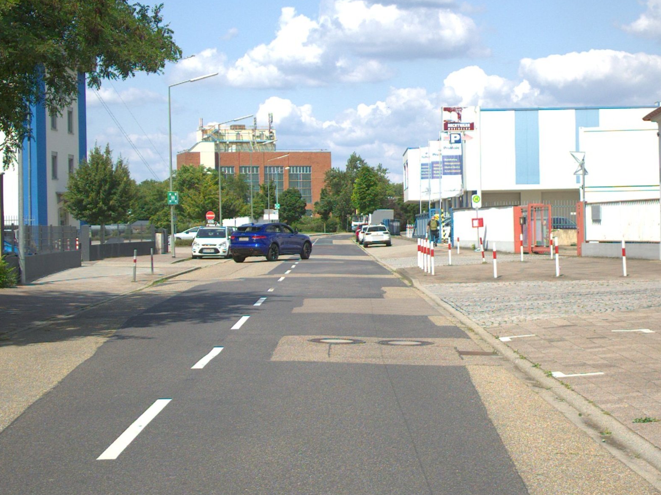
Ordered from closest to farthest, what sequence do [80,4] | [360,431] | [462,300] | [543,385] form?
[360,431]
[543,385]
[80,4]
[462,300]

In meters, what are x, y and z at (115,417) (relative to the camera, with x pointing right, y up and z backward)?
(-1.72, -1.35, -11.63)

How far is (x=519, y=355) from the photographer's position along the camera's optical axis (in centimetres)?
1801

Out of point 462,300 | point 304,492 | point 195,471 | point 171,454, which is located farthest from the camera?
point 462,300

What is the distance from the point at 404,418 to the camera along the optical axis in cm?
1181

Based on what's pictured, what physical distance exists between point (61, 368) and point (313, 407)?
534cm

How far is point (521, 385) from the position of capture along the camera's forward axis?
14710 mm

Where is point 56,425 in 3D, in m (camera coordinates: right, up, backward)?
(-2.14, -1.38, -11.33)

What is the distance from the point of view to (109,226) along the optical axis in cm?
7738

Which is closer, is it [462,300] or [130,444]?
[130,444]

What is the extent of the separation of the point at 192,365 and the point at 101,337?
5469mm

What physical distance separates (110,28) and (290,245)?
136ft

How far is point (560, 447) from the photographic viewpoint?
1029 centimetres

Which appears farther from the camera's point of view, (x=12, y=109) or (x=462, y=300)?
(x=462, y=300)

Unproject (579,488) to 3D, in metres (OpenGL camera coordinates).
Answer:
(1.48, -1.43, -8.62)

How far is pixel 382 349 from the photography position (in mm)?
18912

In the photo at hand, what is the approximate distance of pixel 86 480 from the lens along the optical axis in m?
8.70

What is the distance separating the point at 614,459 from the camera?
9.90 metres

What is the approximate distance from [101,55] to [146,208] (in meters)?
57.1

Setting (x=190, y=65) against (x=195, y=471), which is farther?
(x=190, y=65)

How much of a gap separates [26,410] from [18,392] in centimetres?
183

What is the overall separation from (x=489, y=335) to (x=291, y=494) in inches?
517

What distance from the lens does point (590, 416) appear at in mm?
12206
